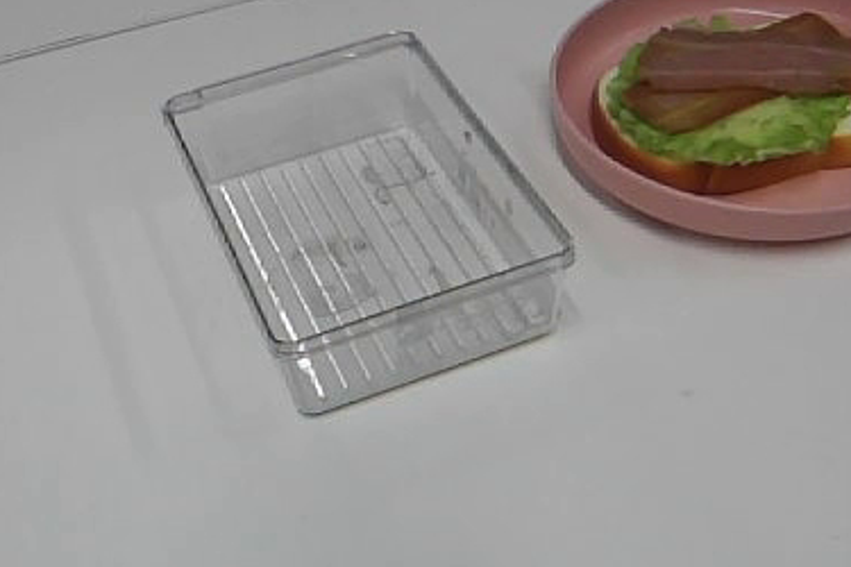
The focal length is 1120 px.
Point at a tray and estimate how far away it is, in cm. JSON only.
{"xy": [368, 223], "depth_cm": 55.2}
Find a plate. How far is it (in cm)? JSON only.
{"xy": [765, 223], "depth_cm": 50.4}
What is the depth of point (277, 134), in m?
0.578
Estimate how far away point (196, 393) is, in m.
0.485
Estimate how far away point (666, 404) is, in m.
0.466
